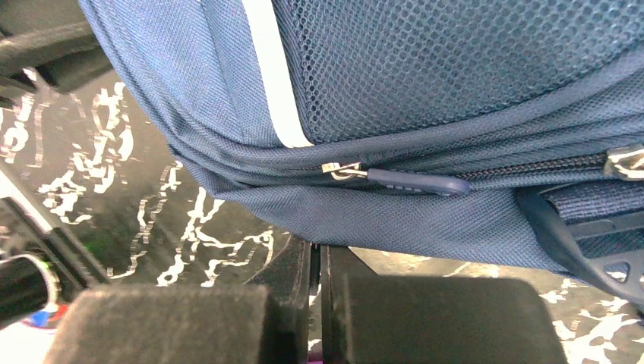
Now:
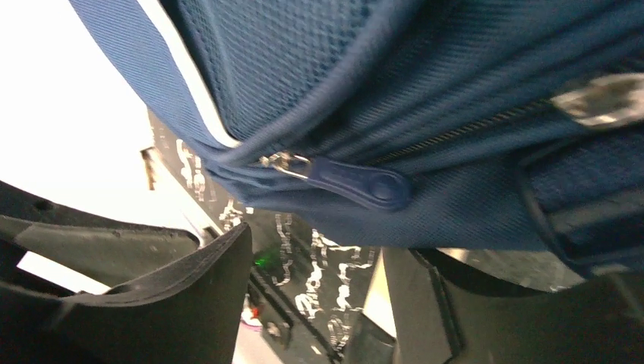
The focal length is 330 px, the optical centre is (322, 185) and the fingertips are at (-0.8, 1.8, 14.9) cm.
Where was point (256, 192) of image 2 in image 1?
[227, 186]
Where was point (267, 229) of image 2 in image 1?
[121, 214]
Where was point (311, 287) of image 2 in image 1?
[164, 282]
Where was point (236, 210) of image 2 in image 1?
[76, 184]
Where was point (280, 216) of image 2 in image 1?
[147, 202]
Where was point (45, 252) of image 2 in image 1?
out of view
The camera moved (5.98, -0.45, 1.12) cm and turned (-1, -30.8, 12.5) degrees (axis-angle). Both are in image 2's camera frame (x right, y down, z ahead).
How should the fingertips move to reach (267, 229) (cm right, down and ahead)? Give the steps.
Match in image 1: (121, 214)
Lens distortion: small
With the camera's turn undone = (121, 214) rotated by (1, 30.8, -12.5) degrees = (326, 223)
Shift in x = 326 - 267 = 59 px
Pixels from centre = 326 - 322 = 4 px
Depth = (focal length · move right - pixels from centre · move ahead) / shift = (330 · 5.98 - 4 · 1.12) / 59 = (1973.4 - 4.48) / 59 = 1968.92 / 59 = 33.4 cm
Right of the camera = (x - centre x) · depth / focal length = (267 - 322) · 33.4 / 330 = -5.6 cm
Down from the camera = (y - centre y) · depth / focal length = (229 - 185) · 33.4 / 330 = 4.5 cm
From the fingertips = (right, down, depth) - fingertips = (-5.6, 4.5, 33.4) - (-0.8, 1.8, 14.9) = (-4.8, 2.7, 18.5) cm
Is that point where the fingertips would close? no
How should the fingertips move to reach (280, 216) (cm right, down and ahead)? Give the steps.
Match in image 1: (147, 202)
Lens distortion: small
With the camera's turn undone = (147, 202) rotated by (1, 30.8, -12.5) degrees = (343, 209)
Shift in x = 343 - 280 = 63 px
Pixels from centre = 343 - 322 = 21 px
Depth = (focal length · move right - pixels from centre · move ahead) / shift = (330 · 5.98 - 21 · 1.12) / 63 = (1973.4 - 23.52) / 63 = 1949.88 / 63 = 31.0 cm
Right of the camera = (x - centre x) · depth / focal length = (280 - 322) · 31.0 / 330 = -3.9 cm
Down from the camera = (y - centre y) · depth / focal length = (216 - 185) · 31.0 / 330 = 2.9 cm
From the fingertips = (right, down, depth) - fingertips = (-3.9, 2.9, 31.0) - (-0.8, 1.8, 14.9) = (-3.1, 1.1, 16.1) cm
Is that point where the fingertips would close? no
